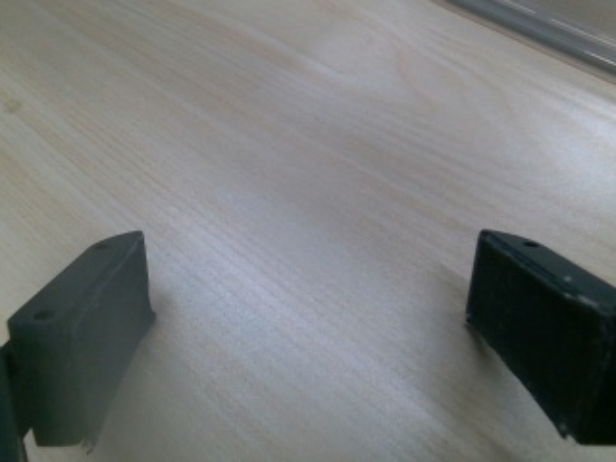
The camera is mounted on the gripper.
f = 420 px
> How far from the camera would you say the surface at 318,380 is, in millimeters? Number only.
96
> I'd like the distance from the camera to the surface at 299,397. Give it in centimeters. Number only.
9.4
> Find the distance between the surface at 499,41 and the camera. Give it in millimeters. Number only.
156
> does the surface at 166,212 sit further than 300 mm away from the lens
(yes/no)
no
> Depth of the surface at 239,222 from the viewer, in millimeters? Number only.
114
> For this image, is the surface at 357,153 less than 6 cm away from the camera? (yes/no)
no
